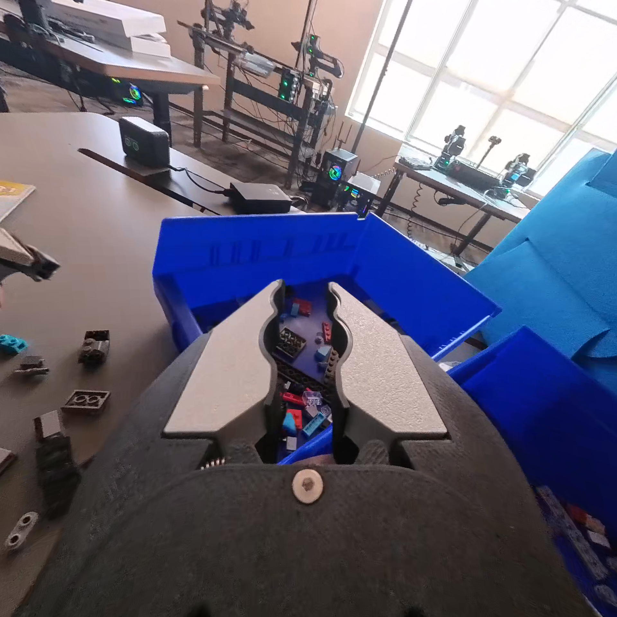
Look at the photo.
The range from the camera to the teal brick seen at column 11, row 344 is 20 cm.
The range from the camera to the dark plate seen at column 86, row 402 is 19 cm.
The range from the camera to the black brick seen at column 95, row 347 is 22 cm.
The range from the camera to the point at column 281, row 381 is 25 cm.
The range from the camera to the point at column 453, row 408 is 7 cm.
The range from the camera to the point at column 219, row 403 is 7 cm.
